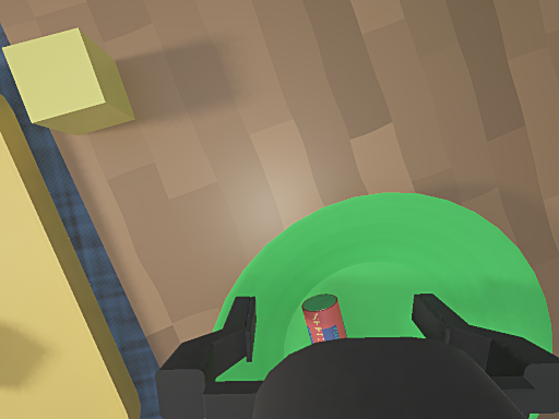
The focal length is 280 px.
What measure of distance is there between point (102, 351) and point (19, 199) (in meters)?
0.095

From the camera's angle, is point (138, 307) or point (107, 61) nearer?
point (107, 61)

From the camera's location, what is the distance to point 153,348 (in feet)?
0.557

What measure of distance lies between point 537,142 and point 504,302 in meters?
0.104

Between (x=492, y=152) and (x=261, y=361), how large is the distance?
19.3 cm

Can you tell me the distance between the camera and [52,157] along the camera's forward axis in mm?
156

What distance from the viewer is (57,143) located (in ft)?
0.509

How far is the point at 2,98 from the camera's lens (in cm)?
15.0

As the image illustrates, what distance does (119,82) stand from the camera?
0.151 metres

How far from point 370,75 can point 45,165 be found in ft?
0.629

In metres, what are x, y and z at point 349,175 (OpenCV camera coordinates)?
(0.043, -0.021, 0.172)

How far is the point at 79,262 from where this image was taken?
0.162m

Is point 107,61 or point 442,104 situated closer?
point 107,61

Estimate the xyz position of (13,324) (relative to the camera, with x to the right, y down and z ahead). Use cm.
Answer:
(-14.9, 6.5, 15.9)

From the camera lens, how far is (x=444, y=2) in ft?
0.552

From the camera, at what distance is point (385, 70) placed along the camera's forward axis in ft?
0.553
